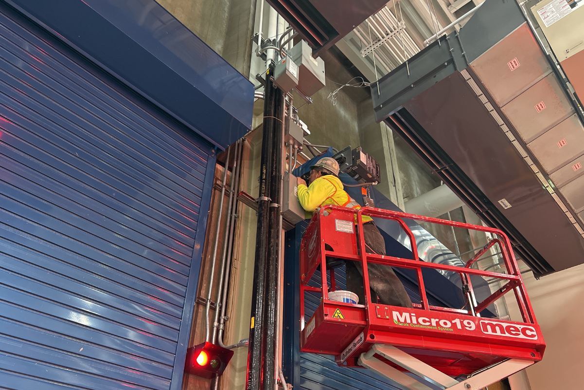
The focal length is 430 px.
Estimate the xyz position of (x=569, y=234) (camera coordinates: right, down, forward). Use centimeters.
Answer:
(563, 81, 875)

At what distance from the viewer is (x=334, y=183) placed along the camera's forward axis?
568 centimetres

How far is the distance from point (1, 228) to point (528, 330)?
5105 millimetres

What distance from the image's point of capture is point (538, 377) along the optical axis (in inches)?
433

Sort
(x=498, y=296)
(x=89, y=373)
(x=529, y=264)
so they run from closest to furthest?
(x=89, y=373), (x=498, y=296), (x=529, y=264)

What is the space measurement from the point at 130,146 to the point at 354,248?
9.19ft

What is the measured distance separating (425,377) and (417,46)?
334 inches

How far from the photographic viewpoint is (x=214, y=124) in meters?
5.61

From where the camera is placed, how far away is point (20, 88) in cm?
416

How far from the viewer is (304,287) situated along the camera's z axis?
5406 millimetres

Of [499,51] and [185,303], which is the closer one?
[185,303]

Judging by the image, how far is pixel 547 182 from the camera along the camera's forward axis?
7.53 meters

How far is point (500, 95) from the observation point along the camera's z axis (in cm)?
622

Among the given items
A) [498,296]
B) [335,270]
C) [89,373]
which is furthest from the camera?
[335,270]

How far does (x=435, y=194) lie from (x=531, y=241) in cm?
298

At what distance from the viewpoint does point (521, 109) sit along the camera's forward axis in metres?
6.41

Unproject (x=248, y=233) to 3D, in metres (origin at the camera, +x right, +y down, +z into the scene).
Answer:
(-0.62, 0.56, 6.18)

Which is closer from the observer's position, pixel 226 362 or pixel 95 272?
pixel 95 272

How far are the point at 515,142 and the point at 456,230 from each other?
7779mm

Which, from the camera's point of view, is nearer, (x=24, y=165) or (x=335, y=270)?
(x=24, y=165)

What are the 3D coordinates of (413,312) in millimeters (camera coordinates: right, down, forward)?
(1218, 1179, 4332)

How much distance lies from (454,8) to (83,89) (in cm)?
940

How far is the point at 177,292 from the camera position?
4570mm
